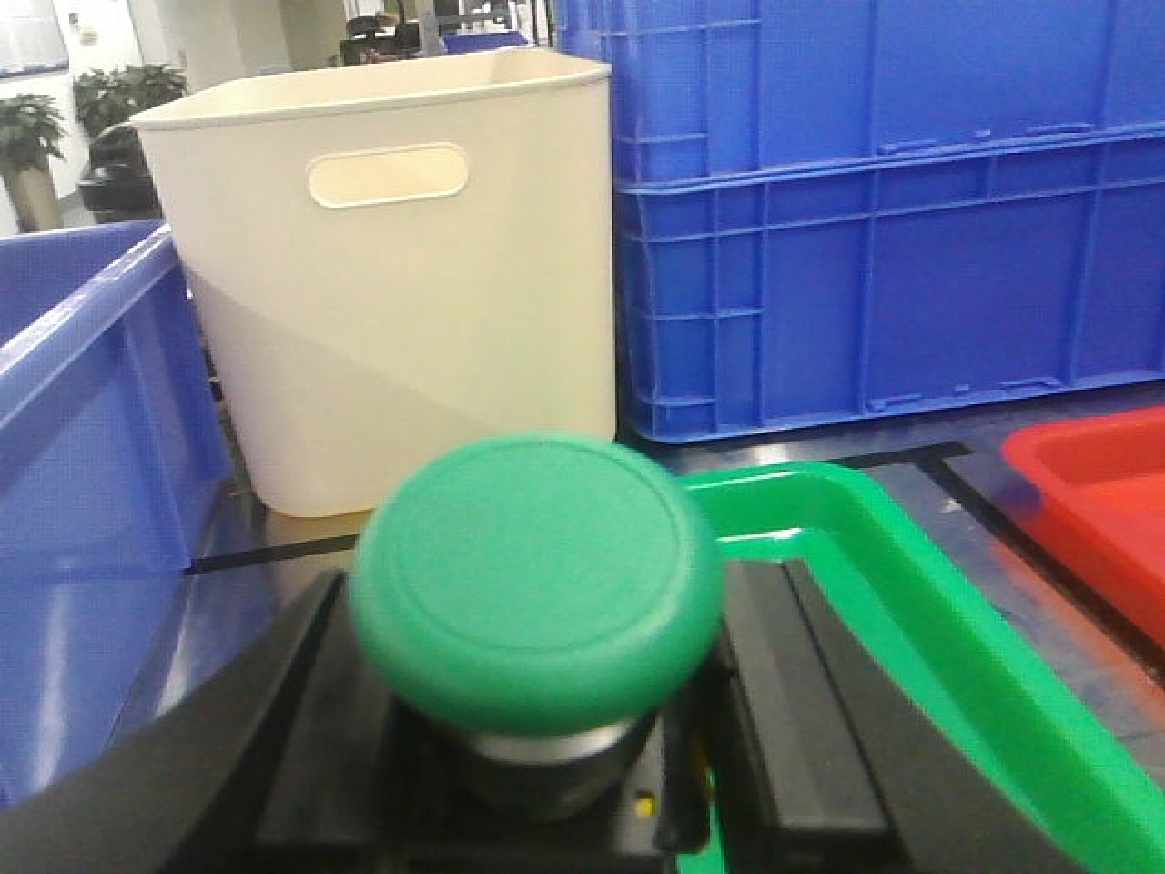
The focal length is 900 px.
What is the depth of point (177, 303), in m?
0.487
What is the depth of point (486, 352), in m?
0.489
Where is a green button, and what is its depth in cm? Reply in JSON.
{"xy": [532, 583], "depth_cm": 8.3}
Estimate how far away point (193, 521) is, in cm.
50.1
